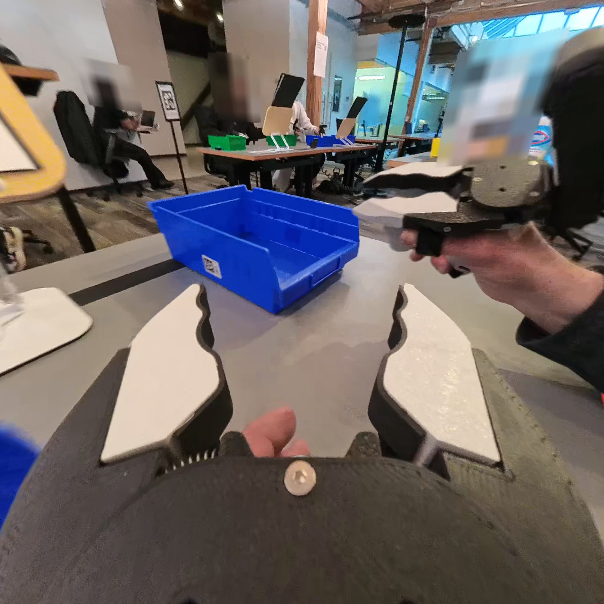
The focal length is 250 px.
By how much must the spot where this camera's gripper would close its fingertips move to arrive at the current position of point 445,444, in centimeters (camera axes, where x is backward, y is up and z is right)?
(8.4, -4.3, 3.3)

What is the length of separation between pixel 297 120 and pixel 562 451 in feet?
11.600

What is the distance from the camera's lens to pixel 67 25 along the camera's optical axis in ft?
9.602

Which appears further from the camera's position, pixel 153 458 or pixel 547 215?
pixel 547 215

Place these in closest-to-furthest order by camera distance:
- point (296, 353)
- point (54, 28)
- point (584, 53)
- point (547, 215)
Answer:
1. point (584, 53)
2. point (547, 215)
3. point (296, 353)
4. point (54, 28)

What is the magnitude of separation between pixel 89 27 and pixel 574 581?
523.2 cm

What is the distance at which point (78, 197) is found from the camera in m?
3.395

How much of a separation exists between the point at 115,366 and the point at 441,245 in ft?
0.816

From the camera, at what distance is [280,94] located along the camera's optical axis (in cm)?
214.7

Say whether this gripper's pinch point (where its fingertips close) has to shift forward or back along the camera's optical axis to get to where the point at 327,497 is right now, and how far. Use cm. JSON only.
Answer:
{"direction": "back", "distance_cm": 9.6}

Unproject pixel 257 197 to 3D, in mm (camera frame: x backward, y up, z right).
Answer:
(-536, 221, -95)

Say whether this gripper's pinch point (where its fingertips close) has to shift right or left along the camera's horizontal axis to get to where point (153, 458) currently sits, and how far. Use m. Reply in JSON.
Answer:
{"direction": "left", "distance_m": 0.033}

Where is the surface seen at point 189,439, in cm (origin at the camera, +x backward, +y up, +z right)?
(-6.3, -3.5, -2.8)

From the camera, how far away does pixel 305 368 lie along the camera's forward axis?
0.912ft

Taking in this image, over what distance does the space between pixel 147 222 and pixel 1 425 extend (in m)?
3.019

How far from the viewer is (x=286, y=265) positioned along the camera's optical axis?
0.468 m

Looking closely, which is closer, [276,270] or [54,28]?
[276,270]

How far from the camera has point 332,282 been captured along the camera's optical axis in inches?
16.74

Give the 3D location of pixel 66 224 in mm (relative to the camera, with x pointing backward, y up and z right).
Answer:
(-2605, 800, -2420)

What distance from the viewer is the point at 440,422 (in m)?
0.062

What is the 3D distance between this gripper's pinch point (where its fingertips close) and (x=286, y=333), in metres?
0.187

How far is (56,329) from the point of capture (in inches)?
12.17

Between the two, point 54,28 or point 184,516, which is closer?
point 184,516

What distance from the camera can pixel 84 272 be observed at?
42.9 cm

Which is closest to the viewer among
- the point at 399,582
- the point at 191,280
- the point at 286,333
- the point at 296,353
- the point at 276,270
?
the point at 399,582

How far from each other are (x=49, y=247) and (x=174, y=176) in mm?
3083

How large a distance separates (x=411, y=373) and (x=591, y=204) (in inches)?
8.79
